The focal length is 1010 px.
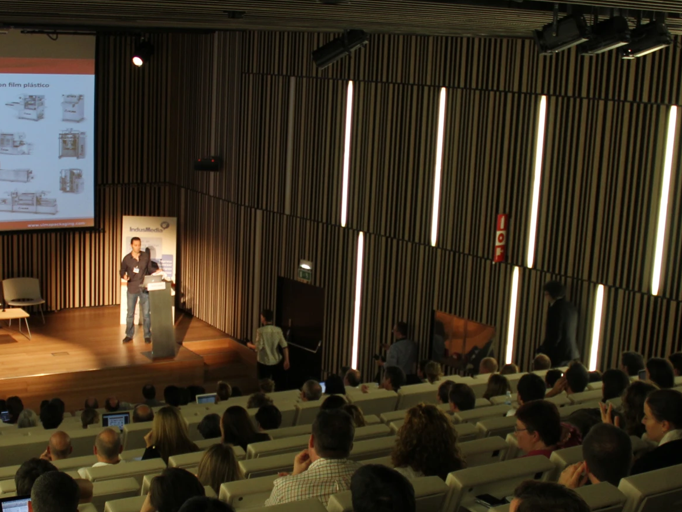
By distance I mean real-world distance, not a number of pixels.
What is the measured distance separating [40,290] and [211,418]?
33.3 feet

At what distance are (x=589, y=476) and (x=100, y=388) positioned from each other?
10.3 meters

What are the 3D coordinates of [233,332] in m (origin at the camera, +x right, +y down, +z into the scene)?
(-1.68, 1.19, 15.61)

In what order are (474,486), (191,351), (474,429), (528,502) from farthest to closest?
(191,351), (474,429), (474,486), (528,502)

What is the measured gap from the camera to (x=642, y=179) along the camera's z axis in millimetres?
9409

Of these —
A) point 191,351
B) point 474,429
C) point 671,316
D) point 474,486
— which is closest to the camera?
point 474,486

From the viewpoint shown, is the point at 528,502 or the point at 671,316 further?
the point at 671,316

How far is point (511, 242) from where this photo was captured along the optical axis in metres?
10.8

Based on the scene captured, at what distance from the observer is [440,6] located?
7312 millimetres

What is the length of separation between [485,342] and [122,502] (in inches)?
298

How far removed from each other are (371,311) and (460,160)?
2416 millimetres

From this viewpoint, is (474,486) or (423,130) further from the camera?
(423,130)

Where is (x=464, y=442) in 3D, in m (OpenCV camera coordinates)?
(0.64, 0.97, 5.26)

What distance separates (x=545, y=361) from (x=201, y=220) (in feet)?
28.3

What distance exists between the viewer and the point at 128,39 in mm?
16156

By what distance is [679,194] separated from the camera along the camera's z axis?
9.10 m

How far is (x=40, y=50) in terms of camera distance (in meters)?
15.1

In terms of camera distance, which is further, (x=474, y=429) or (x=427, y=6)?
(x=427, y=6)

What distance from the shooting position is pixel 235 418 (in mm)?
5774

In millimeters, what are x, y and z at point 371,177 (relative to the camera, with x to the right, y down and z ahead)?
(370, -973, 12666)

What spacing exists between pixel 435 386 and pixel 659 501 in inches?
203

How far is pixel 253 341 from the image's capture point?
1523 centimetres

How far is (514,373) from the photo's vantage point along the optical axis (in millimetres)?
9134
